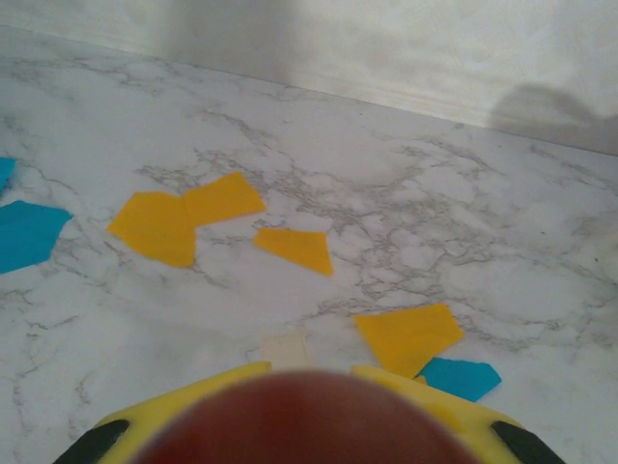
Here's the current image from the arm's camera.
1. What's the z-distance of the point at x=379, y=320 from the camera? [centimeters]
27.9
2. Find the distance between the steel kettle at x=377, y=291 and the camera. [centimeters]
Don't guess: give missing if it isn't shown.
missing
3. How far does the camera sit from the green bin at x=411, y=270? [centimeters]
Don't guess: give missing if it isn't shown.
missing
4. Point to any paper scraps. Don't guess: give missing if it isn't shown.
x=154, y=227
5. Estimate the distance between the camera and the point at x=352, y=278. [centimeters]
29.7
